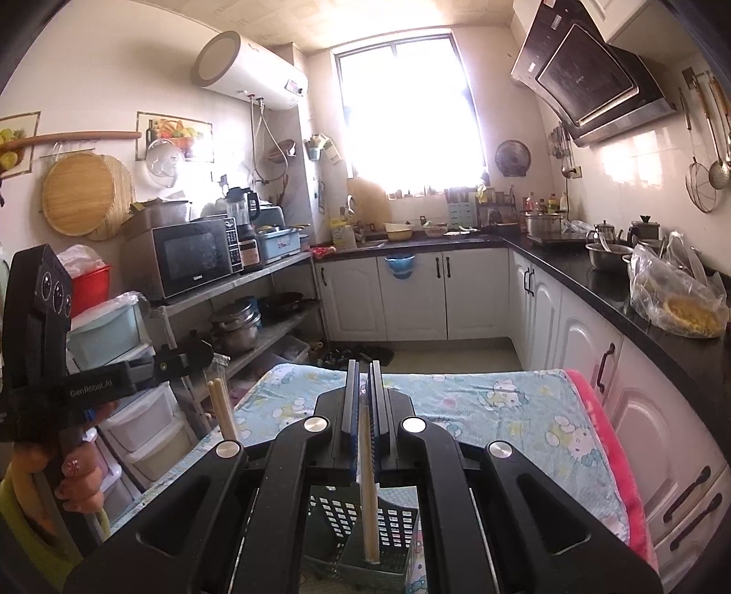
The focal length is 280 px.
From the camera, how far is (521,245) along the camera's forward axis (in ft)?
4.05

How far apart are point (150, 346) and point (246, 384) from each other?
517 mm

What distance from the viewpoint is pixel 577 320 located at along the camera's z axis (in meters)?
0.63

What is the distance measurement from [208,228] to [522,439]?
49.10 inches

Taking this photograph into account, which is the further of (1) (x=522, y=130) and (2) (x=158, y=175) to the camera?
(1) (x=522, y=130)

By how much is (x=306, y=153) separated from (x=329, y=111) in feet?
1.75

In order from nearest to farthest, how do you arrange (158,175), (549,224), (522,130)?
(158,175) → (549,224) → (522,130)

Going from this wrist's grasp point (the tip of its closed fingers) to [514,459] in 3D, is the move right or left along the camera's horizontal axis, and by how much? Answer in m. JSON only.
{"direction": "right", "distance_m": 0.040}

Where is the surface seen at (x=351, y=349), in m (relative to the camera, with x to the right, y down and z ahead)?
(-0.088, 0.346, 1.986)

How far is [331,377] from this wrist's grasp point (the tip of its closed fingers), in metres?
0.58

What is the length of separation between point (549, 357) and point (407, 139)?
195.2 centimetres

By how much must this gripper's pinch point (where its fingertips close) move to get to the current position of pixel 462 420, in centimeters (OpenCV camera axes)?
(18.2, 18.6, 33.6)

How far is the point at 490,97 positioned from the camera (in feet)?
5.36

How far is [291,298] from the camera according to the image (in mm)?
1775

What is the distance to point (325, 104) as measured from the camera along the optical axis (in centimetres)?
201.9

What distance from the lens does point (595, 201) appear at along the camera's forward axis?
112.0cm

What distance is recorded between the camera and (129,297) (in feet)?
2.18

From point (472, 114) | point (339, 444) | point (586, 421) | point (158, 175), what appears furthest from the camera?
point (472, 114)

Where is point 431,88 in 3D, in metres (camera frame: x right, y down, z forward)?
(0.580, -1.796, 1.824)

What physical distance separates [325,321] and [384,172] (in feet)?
4.28

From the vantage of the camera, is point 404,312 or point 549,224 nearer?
point 549,224

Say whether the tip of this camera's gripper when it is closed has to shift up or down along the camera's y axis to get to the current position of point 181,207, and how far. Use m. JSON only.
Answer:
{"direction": "up", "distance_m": 0.395}

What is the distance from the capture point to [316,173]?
2.12 m

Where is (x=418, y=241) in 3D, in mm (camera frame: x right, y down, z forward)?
(369, -399, 1823)

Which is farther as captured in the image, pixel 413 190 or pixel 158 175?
pixel 413 190

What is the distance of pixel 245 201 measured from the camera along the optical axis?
4.200ft

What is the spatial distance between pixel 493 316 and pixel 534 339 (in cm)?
55.5
